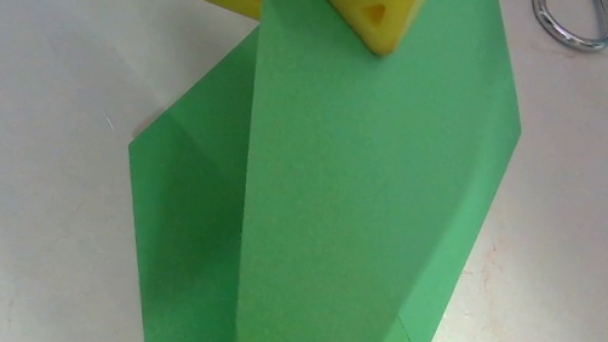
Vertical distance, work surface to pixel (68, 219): 0 cm
